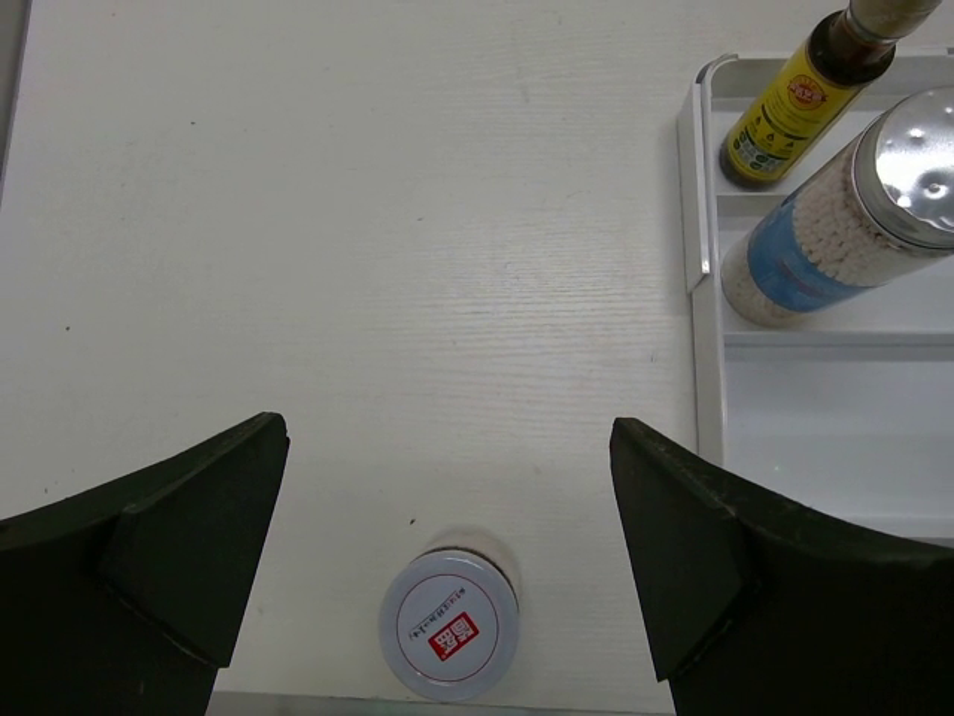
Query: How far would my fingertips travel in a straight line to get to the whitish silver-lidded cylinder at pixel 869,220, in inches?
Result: 7.2 inches
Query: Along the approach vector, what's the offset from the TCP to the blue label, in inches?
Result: 5.1 inches
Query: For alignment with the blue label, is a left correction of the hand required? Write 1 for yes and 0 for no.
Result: 0
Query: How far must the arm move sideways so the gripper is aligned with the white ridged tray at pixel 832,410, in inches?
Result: Right: 8.6 inches
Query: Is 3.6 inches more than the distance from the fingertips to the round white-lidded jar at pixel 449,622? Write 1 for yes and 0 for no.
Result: 0
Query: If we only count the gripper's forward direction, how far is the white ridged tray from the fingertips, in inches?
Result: 4.4 inches
